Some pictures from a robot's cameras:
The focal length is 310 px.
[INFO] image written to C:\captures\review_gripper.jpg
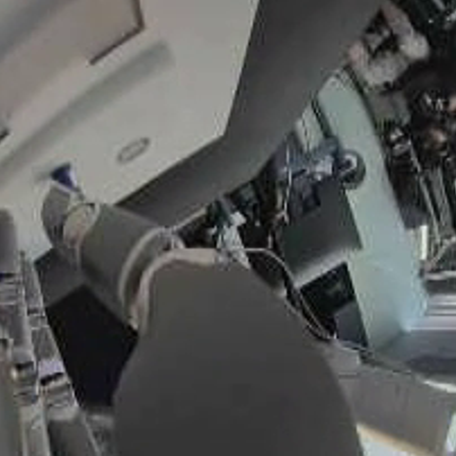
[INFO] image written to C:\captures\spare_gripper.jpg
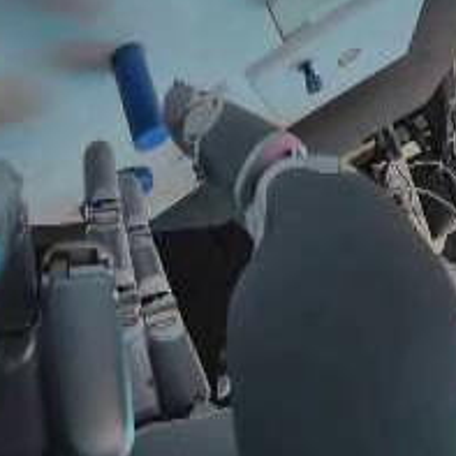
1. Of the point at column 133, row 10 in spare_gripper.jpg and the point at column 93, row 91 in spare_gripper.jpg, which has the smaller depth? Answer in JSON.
{"answer": "point at column 133, row 10 in spare_gripper.jpg"}
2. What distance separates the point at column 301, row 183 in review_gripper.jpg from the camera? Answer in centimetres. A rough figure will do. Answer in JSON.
{"answer_cm": 156}
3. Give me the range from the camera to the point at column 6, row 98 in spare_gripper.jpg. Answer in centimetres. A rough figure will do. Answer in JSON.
{"answer_cm": 12}
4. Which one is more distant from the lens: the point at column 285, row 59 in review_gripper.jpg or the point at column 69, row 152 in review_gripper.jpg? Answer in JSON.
{"answer": "point at column 285, row 59 in review_gripper.jpg"}
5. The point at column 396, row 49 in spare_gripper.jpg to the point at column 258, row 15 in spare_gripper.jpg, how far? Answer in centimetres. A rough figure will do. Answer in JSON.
{"answer_cm": 22}
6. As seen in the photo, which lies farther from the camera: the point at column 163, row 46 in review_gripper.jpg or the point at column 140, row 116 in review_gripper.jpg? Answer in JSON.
{"answer": "point at column 140, row 116 in review_gripper.jpg"}
